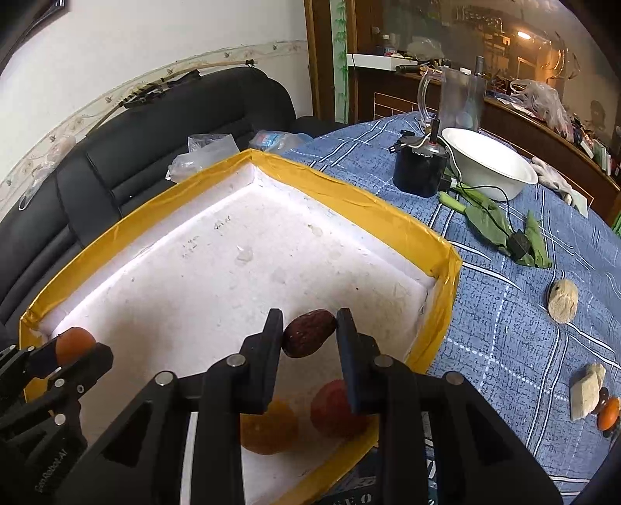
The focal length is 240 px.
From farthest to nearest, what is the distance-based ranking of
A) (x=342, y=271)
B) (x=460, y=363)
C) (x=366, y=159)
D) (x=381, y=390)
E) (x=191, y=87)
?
(x=191, y=87) → (x=366, y=159) → (x=342, y=271) → (x=460, y=363) → (x=381, y=390)

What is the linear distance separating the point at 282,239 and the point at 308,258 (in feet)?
0.098

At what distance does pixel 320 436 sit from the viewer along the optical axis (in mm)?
103

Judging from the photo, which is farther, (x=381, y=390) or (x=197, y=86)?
(x=197, y=86)

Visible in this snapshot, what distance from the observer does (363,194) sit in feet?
0.575

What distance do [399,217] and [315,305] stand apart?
0.086 meters

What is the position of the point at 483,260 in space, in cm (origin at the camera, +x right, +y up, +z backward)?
(15.8, -0.3, -17.3)

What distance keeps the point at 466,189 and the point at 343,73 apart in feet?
3.789

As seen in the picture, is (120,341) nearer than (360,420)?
No

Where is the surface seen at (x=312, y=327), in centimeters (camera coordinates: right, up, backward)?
(0.2, -3.4, -11.2)

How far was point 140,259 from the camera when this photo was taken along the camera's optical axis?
0.185 meters

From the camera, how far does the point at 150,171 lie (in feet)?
2.203

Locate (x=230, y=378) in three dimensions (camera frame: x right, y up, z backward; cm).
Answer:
(-2.4, -3.8, -6.6)

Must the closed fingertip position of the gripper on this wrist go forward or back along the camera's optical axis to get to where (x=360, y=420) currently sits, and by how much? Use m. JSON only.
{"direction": "back", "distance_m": 0.037}

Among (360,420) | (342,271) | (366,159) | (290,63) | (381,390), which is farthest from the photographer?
(290,63)

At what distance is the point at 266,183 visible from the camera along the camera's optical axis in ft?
0.782

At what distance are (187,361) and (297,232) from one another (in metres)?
0.134

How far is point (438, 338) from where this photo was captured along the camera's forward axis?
0.333 ft

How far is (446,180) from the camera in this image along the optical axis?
228mm

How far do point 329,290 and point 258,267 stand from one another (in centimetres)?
5.7

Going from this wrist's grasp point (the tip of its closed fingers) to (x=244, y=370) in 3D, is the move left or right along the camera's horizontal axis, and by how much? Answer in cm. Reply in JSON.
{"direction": "left", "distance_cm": 2.2}

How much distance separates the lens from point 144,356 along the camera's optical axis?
5.16 inches

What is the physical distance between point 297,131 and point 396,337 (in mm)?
1033

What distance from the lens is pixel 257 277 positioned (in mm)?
175

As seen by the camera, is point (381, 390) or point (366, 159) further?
point (366, 159)

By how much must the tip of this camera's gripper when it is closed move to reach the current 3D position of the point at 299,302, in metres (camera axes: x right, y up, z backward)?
(-0.007, 0.005, -0.032)

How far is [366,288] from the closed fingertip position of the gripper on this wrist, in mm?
58
